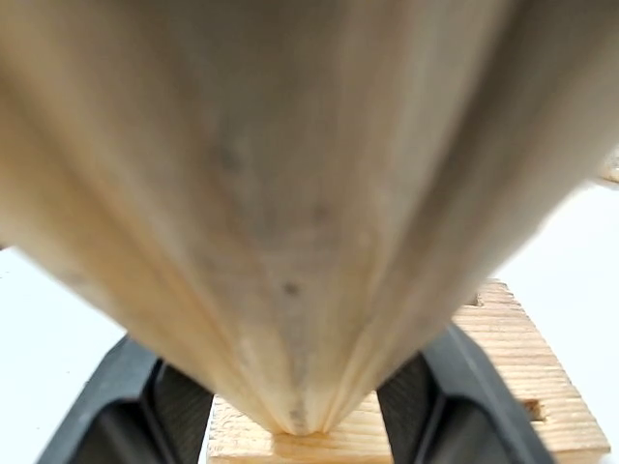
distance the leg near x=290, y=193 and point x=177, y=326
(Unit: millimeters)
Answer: About 34 millimeters.
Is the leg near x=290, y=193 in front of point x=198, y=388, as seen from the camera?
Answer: Yes.
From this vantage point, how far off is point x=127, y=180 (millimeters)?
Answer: About 42 millimeters.
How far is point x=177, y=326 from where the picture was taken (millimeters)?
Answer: About 56 millimeters.
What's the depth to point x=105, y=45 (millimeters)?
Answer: About 35 millimeters.
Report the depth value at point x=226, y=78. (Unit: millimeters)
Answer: About 36 millimeters.
